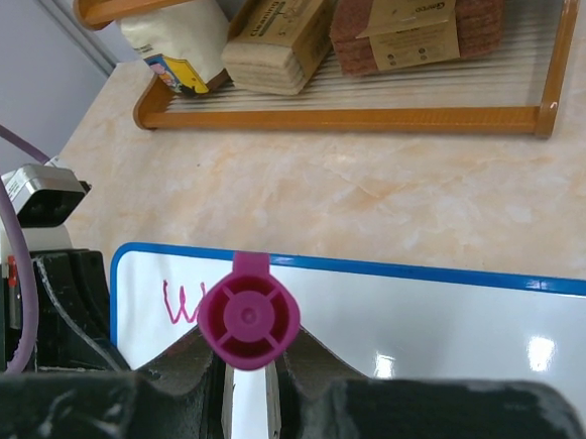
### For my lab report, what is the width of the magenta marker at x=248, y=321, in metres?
About 0.016 metres

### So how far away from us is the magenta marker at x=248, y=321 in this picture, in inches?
About 2.8 inches

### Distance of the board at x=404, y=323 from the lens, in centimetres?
About 17.3 centimetres

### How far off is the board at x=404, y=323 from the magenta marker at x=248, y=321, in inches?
About 4.9 inches

